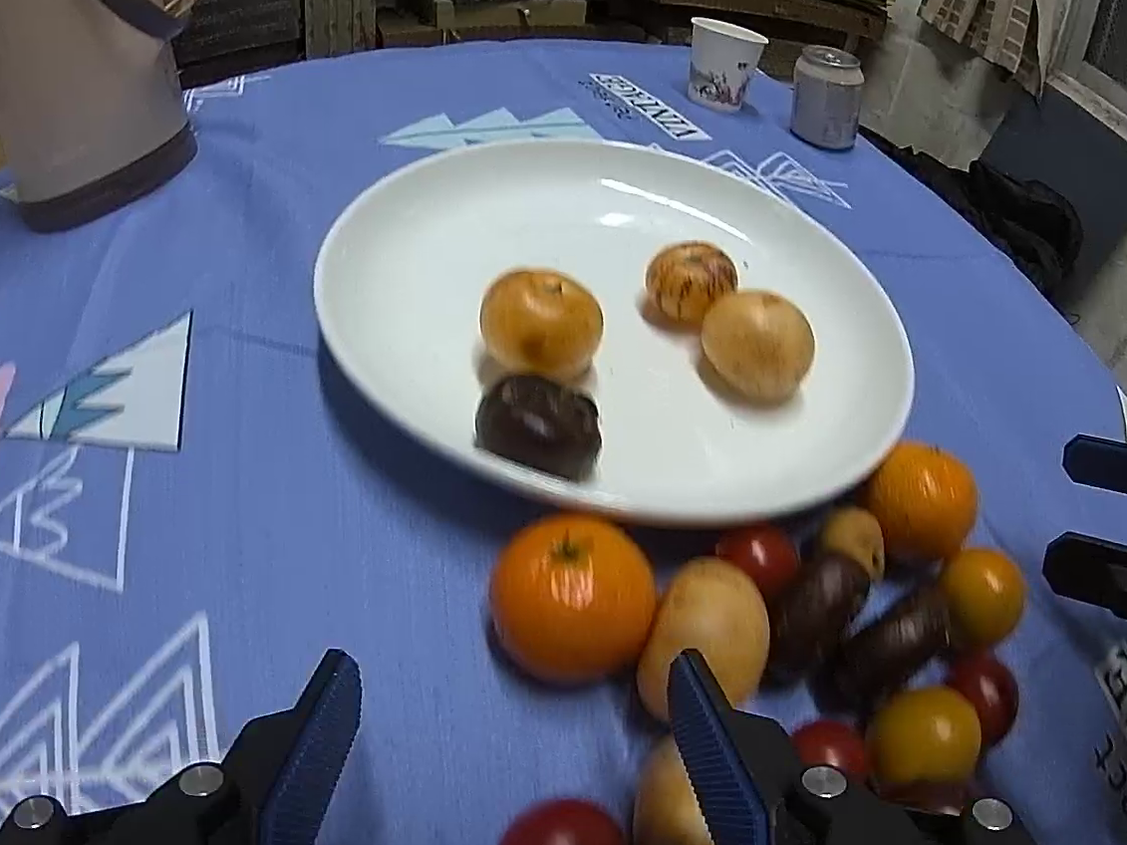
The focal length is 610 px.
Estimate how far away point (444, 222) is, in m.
0.281
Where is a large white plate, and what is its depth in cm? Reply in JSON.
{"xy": [405, 268], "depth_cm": 26.0}
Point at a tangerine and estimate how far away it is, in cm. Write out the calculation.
Pixel: (571, 583)
Opposite edges: (572, 514), (572, 683)
Apparent size = 683 − 514 = 169 px
Real size ≈ 4.5 cm
Depth = focal length × real size ÷ apparent size = 610 × 4.5 ÷ 169 = 16.2 cm
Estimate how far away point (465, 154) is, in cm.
28.8
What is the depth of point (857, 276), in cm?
25.5
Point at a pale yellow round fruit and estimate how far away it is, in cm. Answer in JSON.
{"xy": [759, 345], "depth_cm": 20.9}
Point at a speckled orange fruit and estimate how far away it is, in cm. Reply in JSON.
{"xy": [920, 493], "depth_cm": 17.5}
